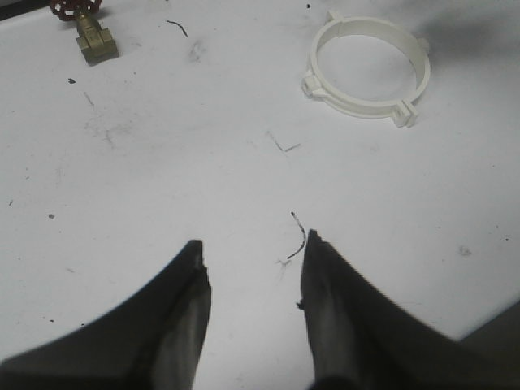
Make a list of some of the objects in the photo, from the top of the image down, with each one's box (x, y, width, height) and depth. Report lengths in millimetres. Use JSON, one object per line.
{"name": "brass valve", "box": [74, 7, 44, 56], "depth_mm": 399}
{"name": "white plastic ring", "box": [302, 11, 129, 116], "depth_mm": 383}

